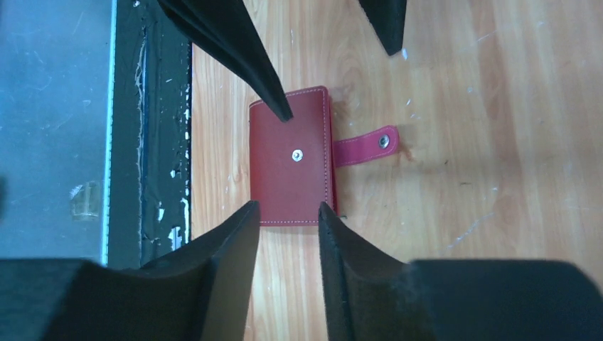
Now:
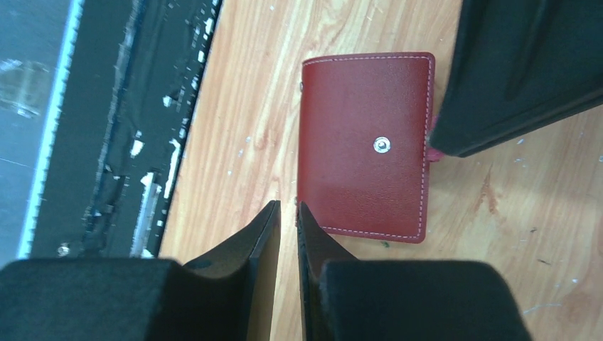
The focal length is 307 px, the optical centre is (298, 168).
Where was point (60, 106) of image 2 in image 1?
[108, 205]
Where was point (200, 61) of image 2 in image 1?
[187, 138]
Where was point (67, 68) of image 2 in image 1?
[109, 177]
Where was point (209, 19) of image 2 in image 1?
[186, 110]
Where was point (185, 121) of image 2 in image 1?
[186, 182]
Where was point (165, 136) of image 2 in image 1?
[177, 198]
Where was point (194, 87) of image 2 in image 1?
[187, 157]
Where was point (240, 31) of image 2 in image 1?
[206, 109]
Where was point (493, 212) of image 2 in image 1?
[411, 160]
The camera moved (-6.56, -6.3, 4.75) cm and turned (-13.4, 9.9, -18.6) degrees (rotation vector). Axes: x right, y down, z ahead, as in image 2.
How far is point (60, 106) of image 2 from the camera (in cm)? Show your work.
In image 1: (108, 205)
Lens distortion: small
With the camera's turn undone = (108, 205) rotated by (13.4, -9.9, 18.6) degrees = (30, 51)
Disparity in y = 51 - 106 = -55 px
Pixels from centre = 51 - 168 = -117 px
Depth = (focal length * move down - pixels from centre * move ahead) / disparity = (307 * (-6.3) - (-117) * 4.75) / (-55) = (-1934.1 - (-555.75)) / (-55) = -1378.35 / (-55) = 25.1 cm
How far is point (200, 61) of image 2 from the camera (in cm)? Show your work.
In image 1: (187, 138)
Lens distortion: small
With the camera's turn undone = (187, 138) rotated by (13.4, -9.9, 18.6) degrees = (144, 8)
Disparity in x = 144 - 200 = -56 px
Pixels from centre = 144 - 298 = -154 px
Depth = (focal length * move right - pixels from centre * move ahead) / disparity = (307 * (-6.56) - (-154) * 4.75) / (-56) = (-2013.92 - (-731.5)) / (-56) = -1282.42 / (-56) = 22.9 cm
